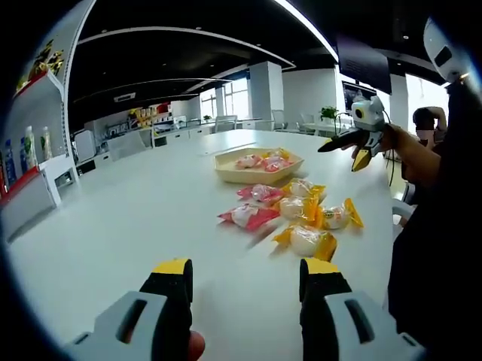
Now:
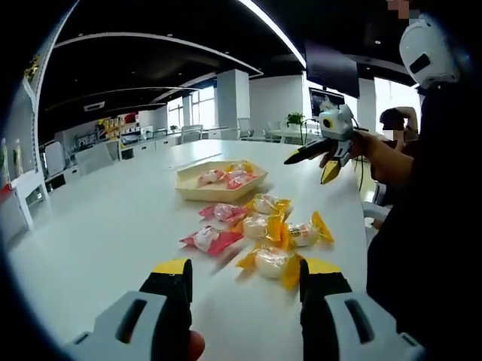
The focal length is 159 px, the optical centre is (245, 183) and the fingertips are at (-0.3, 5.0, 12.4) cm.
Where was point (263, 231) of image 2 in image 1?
[299, 210]
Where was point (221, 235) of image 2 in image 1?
[259, 212]
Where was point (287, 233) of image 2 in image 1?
[321, 215]
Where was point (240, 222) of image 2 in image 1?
[277, 203]
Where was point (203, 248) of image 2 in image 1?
[241, 223]
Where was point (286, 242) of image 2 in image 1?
[320, 222]
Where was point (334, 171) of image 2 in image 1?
[365, 160]
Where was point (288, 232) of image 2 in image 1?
[322, 214]
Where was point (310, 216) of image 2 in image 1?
[343, 202]
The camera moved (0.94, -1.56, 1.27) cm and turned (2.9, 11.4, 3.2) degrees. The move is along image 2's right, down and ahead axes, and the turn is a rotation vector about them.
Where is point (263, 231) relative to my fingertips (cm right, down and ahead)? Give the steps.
In image 1: (299, 210)
Lens distortion: small
Corrected for the turn = (299, 210) rotated by (-2.9, -11.4, -3.2) degrees = (267, 215)
Parallax in y = 215 - 231 = -16 px
Pixels from centre = 215 - 183 = 32 px
Depth = (focal length * move down - pixels from centre * move ahead) / parallax = (159 * (-1.56) - 32 * 1.27) / (-16) = (-248.04 - 40.64) / (-16) = -288.68 / (-16) = 18.0 cm
Right of the camera ~ 2.1 cm
Down from the camera ~ 5.7 cm
Offset = (right, down, depth) - fingertips = (2.1, 5.7, 18.0) - (-0.3, 5.0, 12.4) = (2.4, 0.7, 5.6) cm
Would the fingertips close on that exact spot? no
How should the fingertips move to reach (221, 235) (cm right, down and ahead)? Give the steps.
In image 1: (259, 212)
Lens distortion: too large to triangulate
Estimated depth ~ 16.7 cm
Right of the camera ~ -2.7 cm
Down from the camera ~ 5.8 cm
Offset = (right, down, depth) - fingertips = (-2.7, 5.8, 16.7) - (-0.3, 5.0, 12.4) = (-2.4, 0.8, 4.3) cm
Would the fingertips close on that exact spot? no
